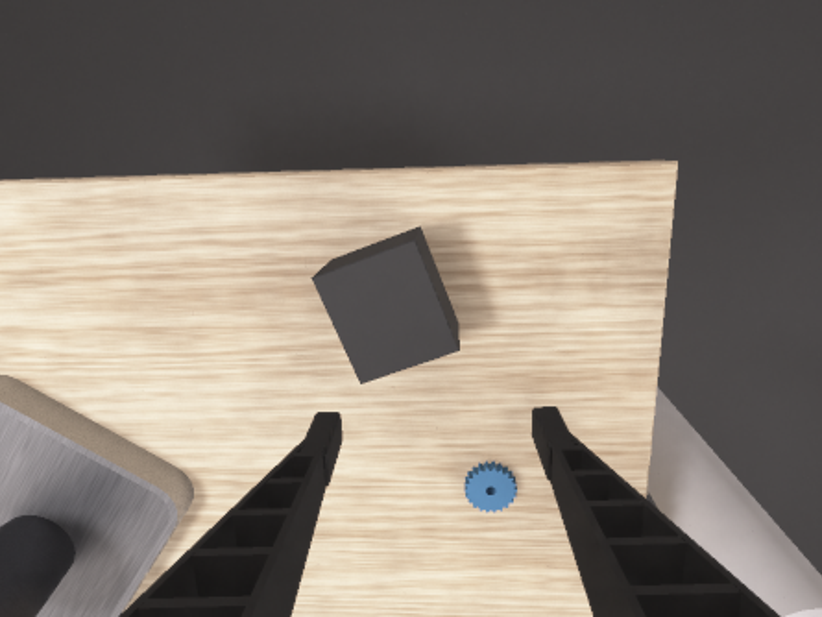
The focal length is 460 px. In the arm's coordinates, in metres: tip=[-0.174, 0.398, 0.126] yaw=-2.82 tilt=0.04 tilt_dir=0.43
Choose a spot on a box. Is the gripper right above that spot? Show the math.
Box: at (388, 305)
Going straight down, the gripper lands at: (444, 282)
Error right in the image ≈ -0.031 m
Error up in the image ≈ 0.000 m
Image right, in the arm's axes = (cos(yaw), sin(yaw)) = (cos(-2.82), sin(-2.82)) = (-0.949, -0.316)
Image up, in the arm's axes = (-sin(yaw), cos(yaw)) = (0.316, -0.949)
Move = error right * image right + error up * image up = -0.031 * (-0.949, -0.316) + 0.000 * (0.316, -0.949) = (0.029, 0.010) m
Target = tip + move = (-0.174, 0.398) + (0.029, 0.010) = (-0.145, 0.408) m
Distance to move = sqrt(0.029^2 + 0.010^2) = 0.031 m
Lined up (within 0.02 m)? 0.031 >= 0.02, so no
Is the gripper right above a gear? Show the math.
Gear: at (494, 494)
Going straight down, the gripper lands at: (444, 282)
Error right in the image ≈ 0.035 m
Error up in the image ≈ -0.160 m
Image right, in the arm's axes = (cos(yaw), sin(yaw)) = (cos(-2.82), sin(-2.82)) = (-0.949, -0.316)
Image up, in the arm's axes = (-sin(yaw), cos(yaw)) = (0.316, -0.949)
Move = error right * image right + error up * image up = 0.035 * (-0.949, -0.316) + (-0.160) * (0.316, -0.949) = (-0.084, 0.141) m
Target = tip + move = (-0.174, 0.398) + (-0.084, 0.141) = (-0.258, 0.539) m
Distance to move = sqrt((-0.084)^2 + 0.141^2) = 0.164 m
Lined up (within 0.02 m)? 0.164 >= 0.02, so no
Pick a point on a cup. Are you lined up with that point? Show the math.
Cup: at (15, 568)
Going straight down, the gripper lands at: (444, 282)
Error right in the image ≈ -0.302 m
Error up in the image ≈ -0.194 m
Image right, in the arm's axes = (cos(yaw), sin(yaw)) = (cos(-2.82), sin(-2.82)) = (-0.949, -0.316)
Image up, in the arm's axes = (-sin(yaw), cos(yaw)) = (0.316, -0.949)
Move = error right * image right + error up * image up = -0.302 * (-0.949, -0.316) + (-0.194) * (0.316, -0.949) = (0.225, 0.280) m
Target = tip + move = (-0.174, 0.398) + (0.225, 0.280) = (0.051, 0.678) m
Distance to move = sqrt(0.225^2 + 0.280^2) = 0.359 m
Lined up (within 0.02 m)? 0.359 >= 0.02, so no
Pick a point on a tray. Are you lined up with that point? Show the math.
Tray: at (69, 490)
Going straight down, the gripper lands at: (444, 282)
Error right in the image ≈ -0.291 m
Error up in the image ≈ -0.164 m
Image right, in the arm's axes = (cos(yaw), sin(yaw)) = (cos(-2.82), sin(-2.82)) = (-0.949, -0.316)
Image up, in the arm's axes = (-sin(yaw), cos(yaw)) = (0.316, -0.949)
Move = error right * image right + error up * image up = -0.291 * (-0.949, -0.316) + (-0.164) * (0.316, -0.949) = (0.224, 0.248) m
Target = tip + move = (-0.174, 0.398) + (0.224, 0.248) = (0.050, 0.646) m
Distance to move = sqrt(0.224^2 + 0.248^2) = 0.334 m
Lined up (within 0.02 m)? 0.334 >= 0.02, so no
